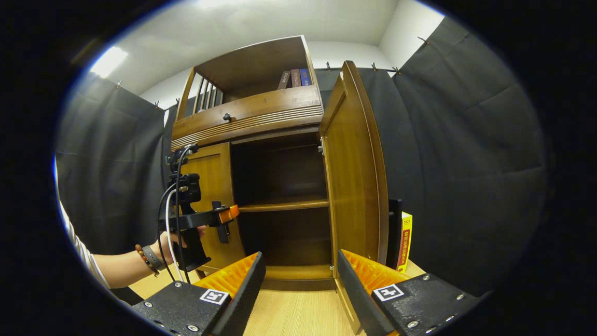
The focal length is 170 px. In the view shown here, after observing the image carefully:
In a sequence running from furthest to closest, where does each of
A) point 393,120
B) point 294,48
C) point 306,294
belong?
point 393,120
point 294,48
point 306,294

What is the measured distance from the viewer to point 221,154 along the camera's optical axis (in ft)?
0.88

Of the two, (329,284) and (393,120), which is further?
(393,120)

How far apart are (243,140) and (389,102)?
0.60 m

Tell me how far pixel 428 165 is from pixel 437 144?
9.9cm

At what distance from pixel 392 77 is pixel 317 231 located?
839 millimetres

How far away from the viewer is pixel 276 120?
0.26 metres

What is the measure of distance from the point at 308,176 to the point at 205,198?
317 mm

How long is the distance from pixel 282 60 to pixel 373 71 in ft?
1.46

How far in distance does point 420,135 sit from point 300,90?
532 mm

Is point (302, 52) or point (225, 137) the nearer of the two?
point (225, 137)

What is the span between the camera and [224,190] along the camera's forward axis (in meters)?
0.26

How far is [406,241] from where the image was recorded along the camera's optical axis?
232 millimetres

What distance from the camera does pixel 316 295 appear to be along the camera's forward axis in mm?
241

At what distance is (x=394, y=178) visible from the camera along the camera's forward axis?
50.9cm

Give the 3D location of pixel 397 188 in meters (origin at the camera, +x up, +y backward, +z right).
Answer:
(-0.077, -0.504, 0.345)

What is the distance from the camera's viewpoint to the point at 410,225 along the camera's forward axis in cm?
23.5

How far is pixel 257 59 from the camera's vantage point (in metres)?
0.40

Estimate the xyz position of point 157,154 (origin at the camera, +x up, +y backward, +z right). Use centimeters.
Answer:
(9.0, -62.8, -73.0)

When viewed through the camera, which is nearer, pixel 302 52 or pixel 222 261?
pixel 222 261

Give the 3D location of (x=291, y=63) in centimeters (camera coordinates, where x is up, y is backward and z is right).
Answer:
(38.5, -44.0, -2.1)

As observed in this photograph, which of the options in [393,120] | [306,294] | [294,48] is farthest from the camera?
[393,120]

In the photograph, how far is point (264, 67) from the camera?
0.45 meters
